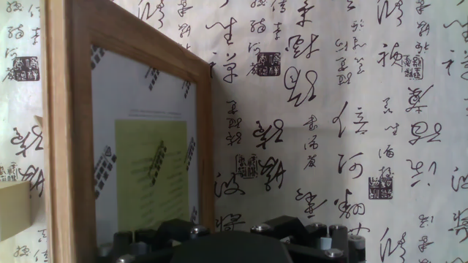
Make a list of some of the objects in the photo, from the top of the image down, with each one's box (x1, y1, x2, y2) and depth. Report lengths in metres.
- wooden picture frame: [41, 0, 214, 263], 0.166 m
- beige box: [0, 181, 31, 241], 0.399 m

